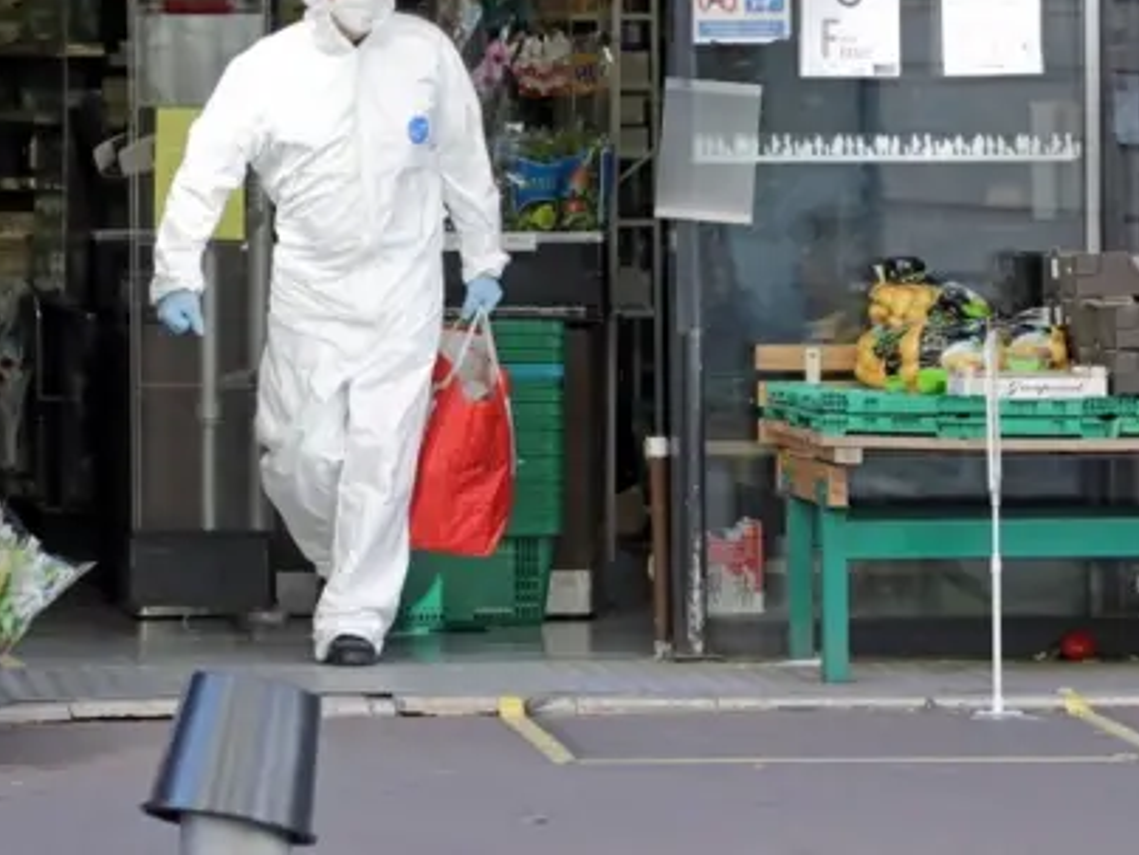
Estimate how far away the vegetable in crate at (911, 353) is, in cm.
1489.1
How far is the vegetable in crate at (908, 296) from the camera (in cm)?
1530.8
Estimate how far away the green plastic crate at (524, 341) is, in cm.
1672.0
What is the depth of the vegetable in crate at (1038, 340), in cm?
1481.0
